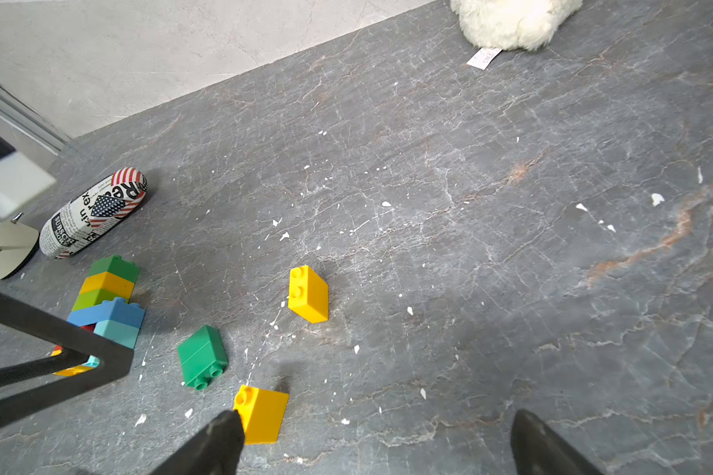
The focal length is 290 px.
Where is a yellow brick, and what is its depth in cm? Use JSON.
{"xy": [307, 287], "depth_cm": 22.2}
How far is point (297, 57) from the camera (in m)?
0.48
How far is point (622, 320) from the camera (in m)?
0.19
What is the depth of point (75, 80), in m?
0.55
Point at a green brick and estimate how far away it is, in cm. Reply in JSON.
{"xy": [201, 352], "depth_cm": 25.1}
